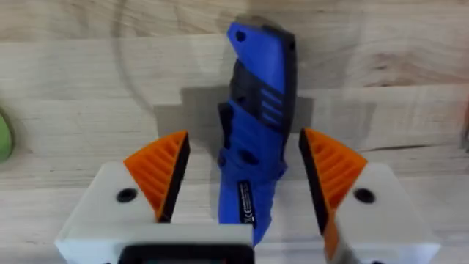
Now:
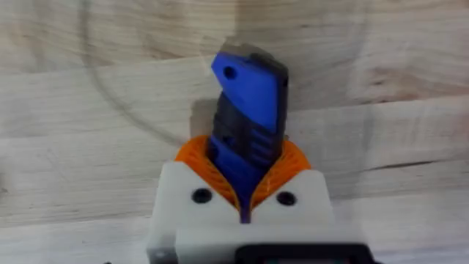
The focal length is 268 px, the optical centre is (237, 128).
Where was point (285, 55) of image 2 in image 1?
[301, 37]
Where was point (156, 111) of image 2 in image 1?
[182, 82]
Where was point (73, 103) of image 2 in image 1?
[108, 69]
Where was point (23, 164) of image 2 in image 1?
[53, 127]
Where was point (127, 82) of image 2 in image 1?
[160, 53]
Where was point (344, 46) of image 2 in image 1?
[352, 32]
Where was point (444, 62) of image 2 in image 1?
[438, 53]
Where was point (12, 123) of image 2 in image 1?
[49, 86]
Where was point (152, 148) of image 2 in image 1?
[174, 118]
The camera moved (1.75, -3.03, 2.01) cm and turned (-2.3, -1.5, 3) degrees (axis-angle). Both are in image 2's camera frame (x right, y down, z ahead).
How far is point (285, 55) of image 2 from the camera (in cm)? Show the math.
In image 1: (301, 37)
Lens distortion: small
Corrected for the turn = (301, 37) rotated by (2.3, 1.5, -3) degrees = (304, 21)
Shift in y = 21 - 55 = -34 px
Pixels from centre = 21 - 128 = -107 px
Depth = (focal length * move down - pixels from centre * move ahead) / shift = (268 * (-3.03) - (-107) * 2.01) / (-34) = (-812.04 - (-215.07)) / (-34) = -596.97 / (-34) = 17.6 cm
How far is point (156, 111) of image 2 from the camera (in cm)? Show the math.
In image 1: (182, 82)
Lens distortion: small
Corrected for the turn = (182, 82) rotated by (2.3, 1.5, -3) degrees = (186, 74)
Shift in y = 74 - 111 = -37 px
Pixels from centre = 74 - 128 = -54 px
Depth = (focal length * move down - pixels from centre * move ahead) / shift = (268 * (-3.03) - (-54) * 2.01) / (-37) = (-812.04 - (-108.54)) / (-37) = -703.5 / (-37) = 19.0 cm
